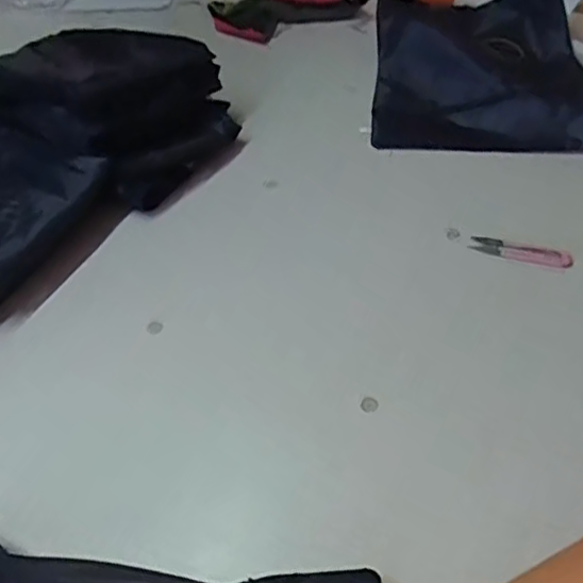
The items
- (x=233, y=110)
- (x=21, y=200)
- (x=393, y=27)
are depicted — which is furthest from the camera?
(x=393, y=27)

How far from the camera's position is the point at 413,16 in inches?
40.30

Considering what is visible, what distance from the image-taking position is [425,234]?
76.9cm

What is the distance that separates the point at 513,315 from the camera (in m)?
0.73

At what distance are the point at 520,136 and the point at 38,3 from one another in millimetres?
829

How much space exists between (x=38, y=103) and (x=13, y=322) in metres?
0.26

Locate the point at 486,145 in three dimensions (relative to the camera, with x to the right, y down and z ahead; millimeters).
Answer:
(241, -181, 836)

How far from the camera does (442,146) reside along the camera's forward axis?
2.796 feet

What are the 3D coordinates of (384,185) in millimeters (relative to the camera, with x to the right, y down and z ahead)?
(110, -125, 806)

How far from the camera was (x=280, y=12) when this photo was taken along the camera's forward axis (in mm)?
1110

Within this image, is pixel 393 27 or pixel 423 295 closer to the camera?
pixel 423 295

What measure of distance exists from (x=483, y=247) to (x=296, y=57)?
448 millimetres

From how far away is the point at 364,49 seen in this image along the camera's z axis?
96.4 cm

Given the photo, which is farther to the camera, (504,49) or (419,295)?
(504,49)

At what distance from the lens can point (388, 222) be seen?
78.3 centimetres

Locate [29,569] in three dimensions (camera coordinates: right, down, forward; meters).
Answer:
(-0.163, 0.173, 0.429)

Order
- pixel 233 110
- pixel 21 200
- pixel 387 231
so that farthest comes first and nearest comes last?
1. pixel 233 110
2. pixel 387 231
3. pixel 21 200

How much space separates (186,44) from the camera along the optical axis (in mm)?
844

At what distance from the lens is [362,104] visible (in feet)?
2.92

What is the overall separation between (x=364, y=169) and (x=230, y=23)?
408mm

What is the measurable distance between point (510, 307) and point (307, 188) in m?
0.27

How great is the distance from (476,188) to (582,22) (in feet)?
1.11

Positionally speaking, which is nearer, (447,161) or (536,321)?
(536,321)
